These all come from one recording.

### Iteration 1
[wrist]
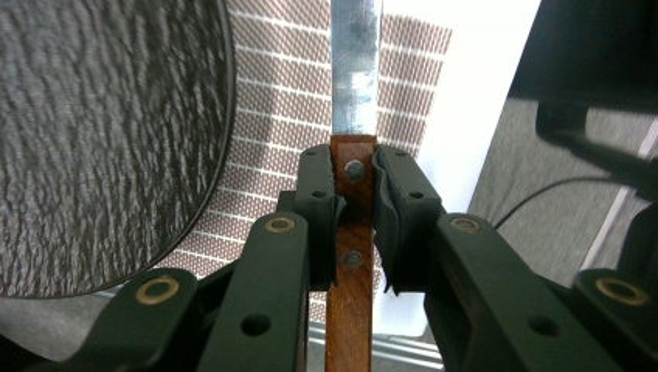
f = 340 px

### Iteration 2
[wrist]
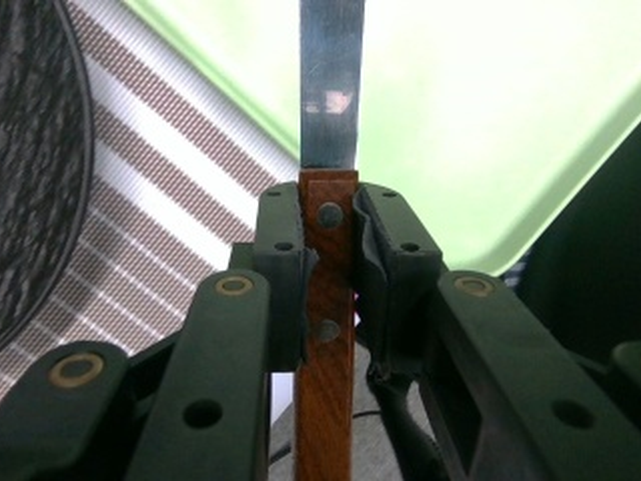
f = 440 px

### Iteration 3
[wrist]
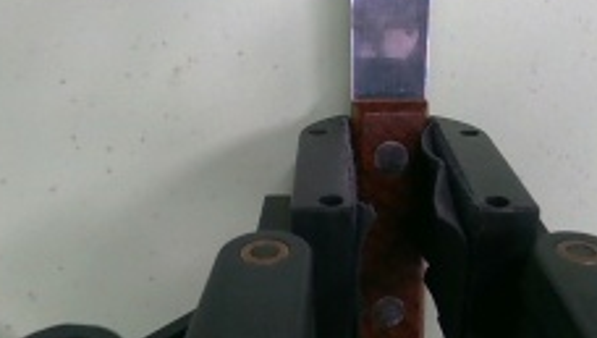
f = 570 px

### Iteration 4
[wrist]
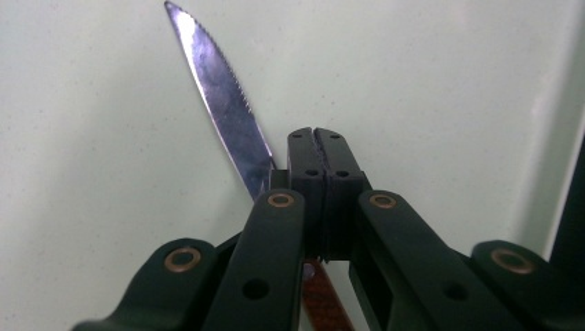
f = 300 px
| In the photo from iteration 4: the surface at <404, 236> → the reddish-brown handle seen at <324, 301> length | 5 cm |
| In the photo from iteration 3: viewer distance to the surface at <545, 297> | 7 cm |
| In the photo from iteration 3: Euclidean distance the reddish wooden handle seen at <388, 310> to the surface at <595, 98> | 7 cm |
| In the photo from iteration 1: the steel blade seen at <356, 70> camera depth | 9 cm |
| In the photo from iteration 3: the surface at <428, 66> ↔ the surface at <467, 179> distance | 3 cm |
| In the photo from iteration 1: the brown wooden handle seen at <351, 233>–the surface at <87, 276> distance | 13 cm |
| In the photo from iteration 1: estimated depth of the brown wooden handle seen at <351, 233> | 10 cm |
